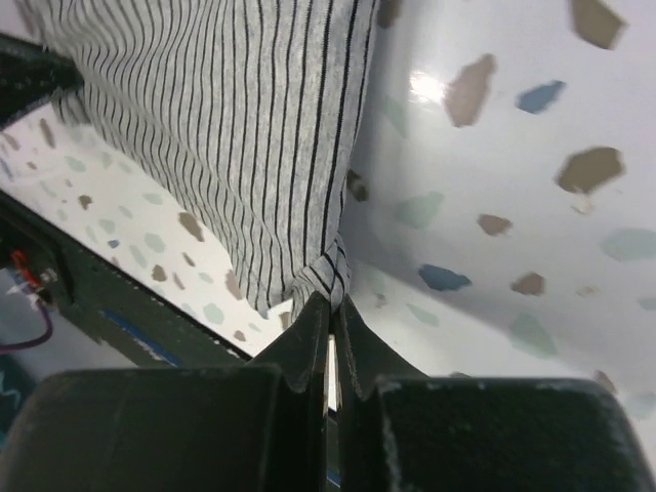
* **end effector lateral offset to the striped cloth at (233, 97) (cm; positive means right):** -3.9
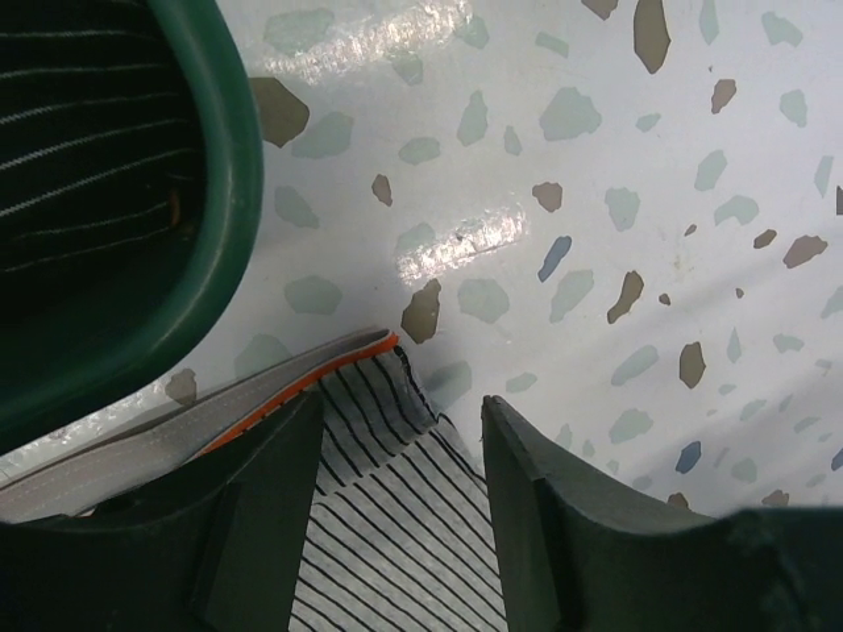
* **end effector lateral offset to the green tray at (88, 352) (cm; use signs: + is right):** -3.0
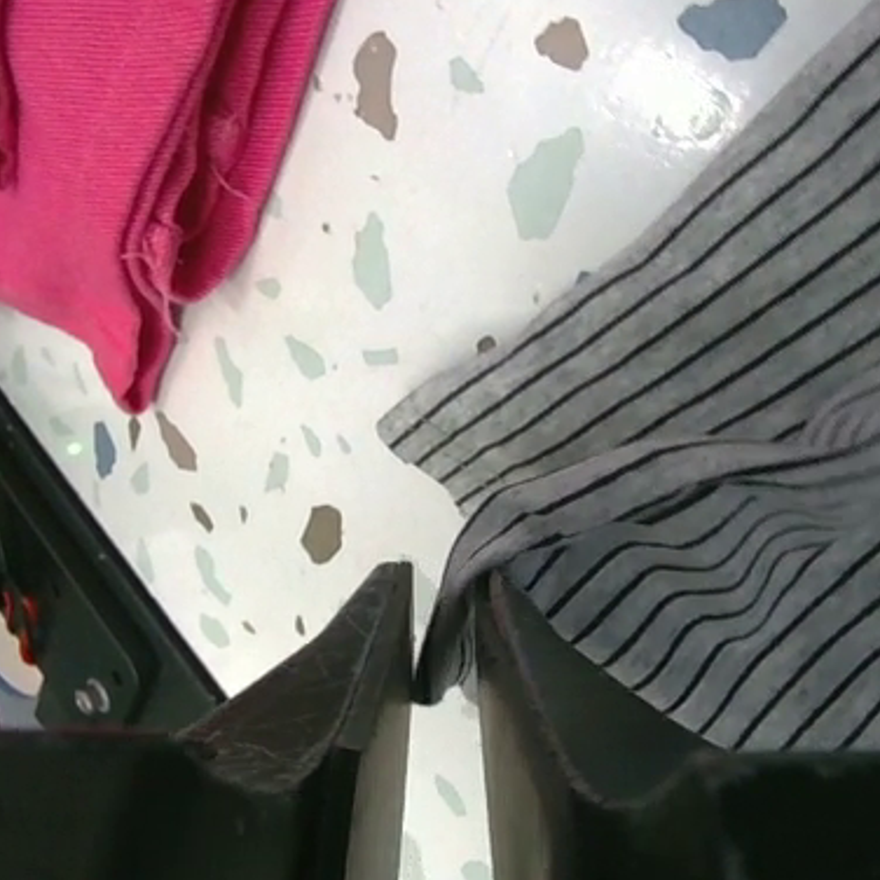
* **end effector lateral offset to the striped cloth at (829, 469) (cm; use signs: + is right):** 6.0
